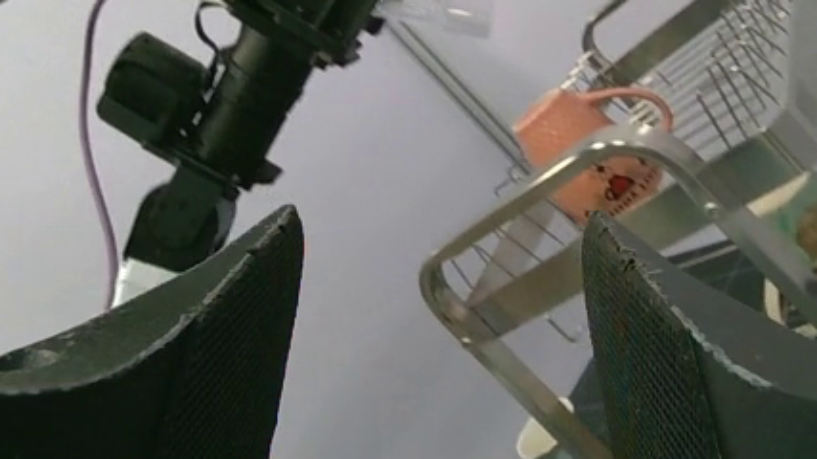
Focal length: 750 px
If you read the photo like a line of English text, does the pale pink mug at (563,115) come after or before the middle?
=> after
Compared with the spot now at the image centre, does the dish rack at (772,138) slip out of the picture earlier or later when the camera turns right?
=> later
